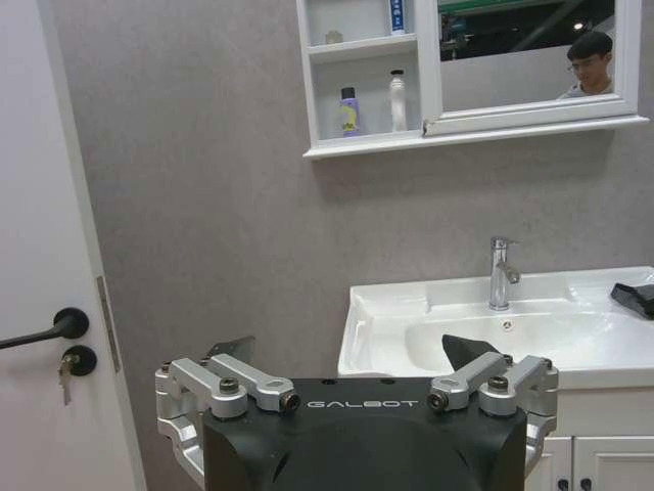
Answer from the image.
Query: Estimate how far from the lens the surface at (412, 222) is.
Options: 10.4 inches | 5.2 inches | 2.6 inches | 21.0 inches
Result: 5.2 inches
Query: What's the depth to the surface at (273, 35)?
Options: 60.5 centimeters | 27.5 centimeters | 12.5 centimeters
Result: 12.5 centimeters
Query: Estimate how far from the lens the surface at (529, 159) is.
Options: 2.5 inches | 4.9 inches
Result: 4.9 inches
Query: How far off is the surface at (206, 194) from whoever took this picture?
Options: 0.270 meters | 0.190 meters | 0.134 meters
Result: 0.134 meters
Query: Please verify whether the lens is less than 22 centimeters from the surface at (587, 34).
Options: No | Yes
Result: Yes
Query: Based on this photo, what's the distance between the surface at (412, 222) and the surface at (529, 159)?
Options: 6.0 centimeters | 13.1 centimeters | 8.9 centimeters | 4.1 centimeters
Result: 4.1 centimeters
